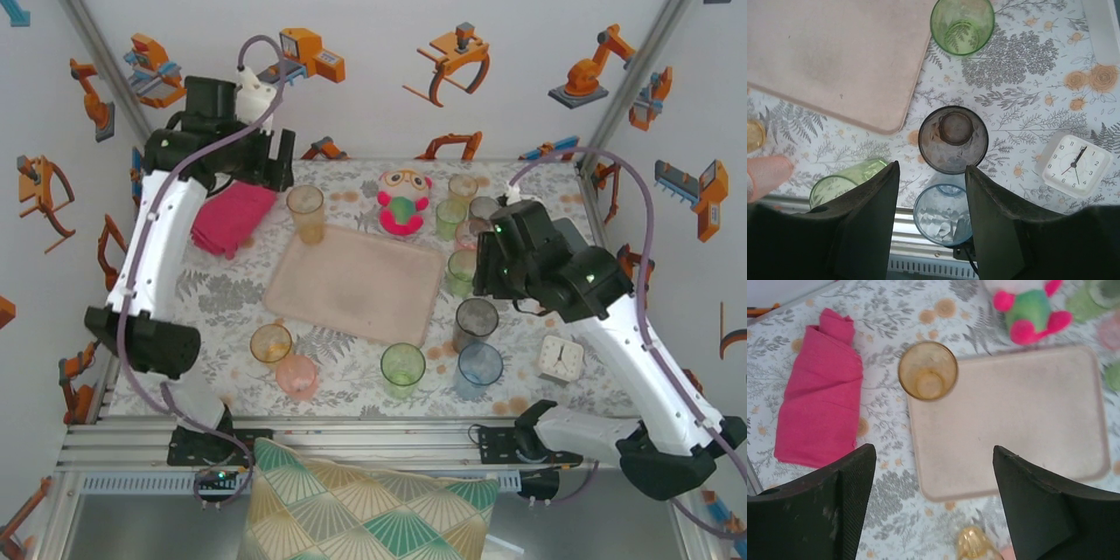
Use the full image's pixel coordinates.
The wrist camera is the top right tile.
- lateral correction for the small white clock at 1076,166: right
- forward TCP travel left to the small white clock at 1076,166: 118 millimeters
